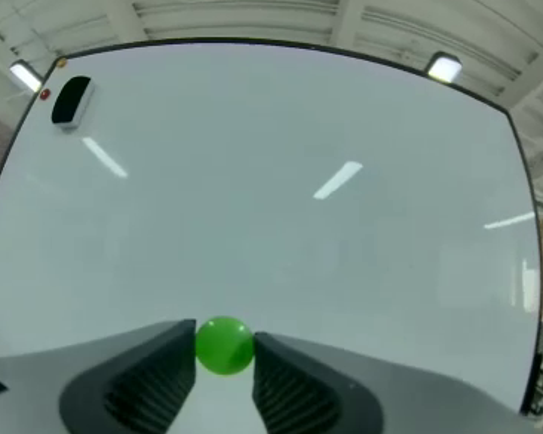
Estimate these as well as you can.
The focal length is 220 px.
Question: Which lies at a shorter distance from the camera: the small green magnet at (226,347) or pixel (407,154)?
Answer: The small green magnet at (226,347).

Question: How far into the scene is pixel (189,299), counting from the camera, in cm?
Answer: 26.2 centimetres.

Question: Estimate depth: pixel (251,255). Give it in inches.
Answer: 11.3 inches.

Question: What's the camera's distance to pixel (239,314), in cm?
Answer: 26.7 centimetres.

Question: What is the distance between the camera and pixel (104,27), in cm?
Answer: 116.4 centimetres.

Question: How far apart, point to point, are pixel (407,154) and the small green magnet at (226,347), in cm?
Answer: 39.5 centimetres.

